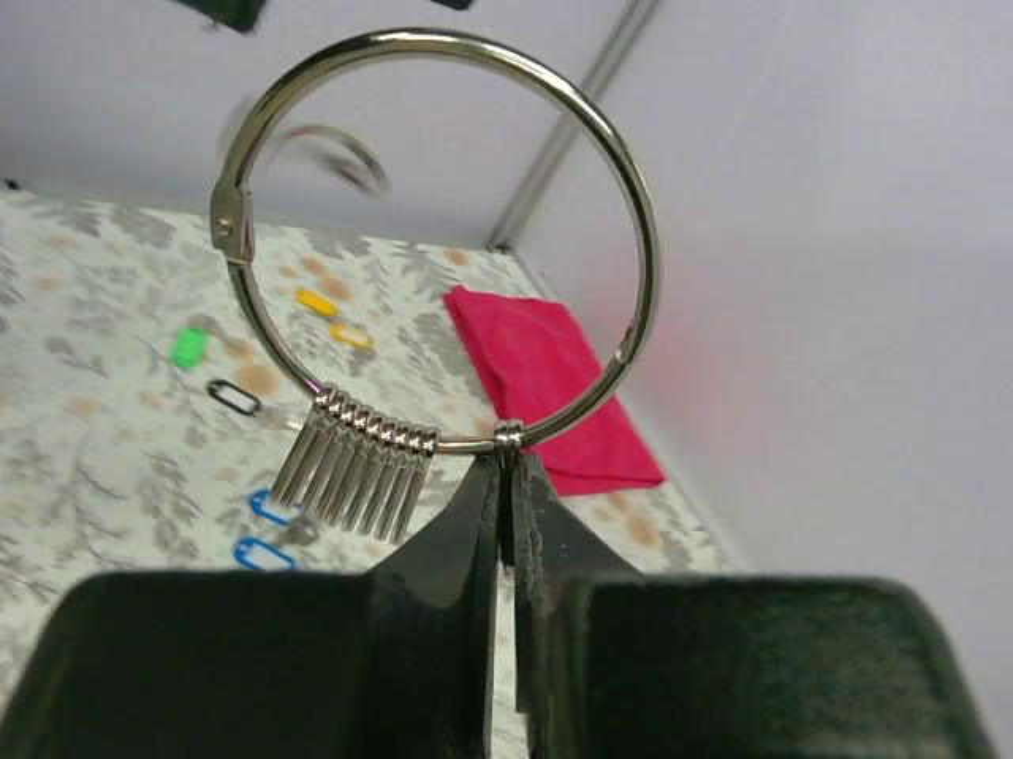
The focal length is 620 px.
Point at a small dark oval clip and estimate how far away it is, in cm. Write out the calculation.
Location: (223, 391)
Edges: (208, 382), (257, 411)
Apparent size = sqrt((257 - 208)^2 + (411 - 382)^2) = 57 px
True size: about 4.8 cm
Depth = focal length * true size / apparent size = 620 * 4.8 / 57 = 52.2 cm
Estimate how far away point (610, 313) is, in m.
0.890
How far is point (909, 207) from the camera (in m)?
0.605
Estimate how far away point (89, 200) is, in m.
0.614
